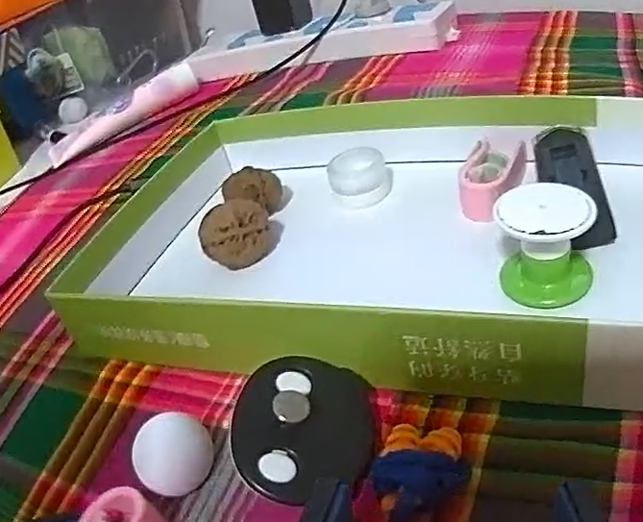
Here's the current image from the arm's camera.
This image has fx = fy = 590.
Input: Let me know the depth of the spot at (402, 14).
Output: Looks like 470 mm.
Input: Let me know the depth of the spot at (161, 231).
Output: Looks like 290 mm.
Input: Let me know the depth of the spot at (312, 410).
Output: Looks like 162 mm.
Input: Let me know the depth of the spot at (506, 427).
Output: Looks like 156 mm.
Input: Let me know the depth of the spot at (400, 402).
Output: Looks like 176 mm.
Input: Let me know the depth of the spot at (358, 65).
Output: Looks like 459 mm.
